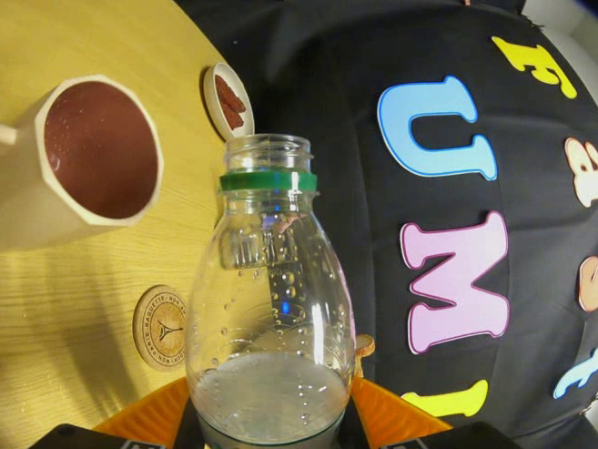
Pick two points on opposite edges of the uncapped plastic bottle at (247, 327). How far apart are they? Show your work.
Real size: about 5.7 cm
Opposite edges: (185, 333), (353, 318)
Apparent size = sqrt((353 - 185)^2 + (333 - 318)^2) = 169 px
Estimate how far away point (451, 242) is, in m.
0.58
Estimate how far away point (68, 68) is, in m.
0.21
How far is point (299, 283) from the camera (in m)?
0.09
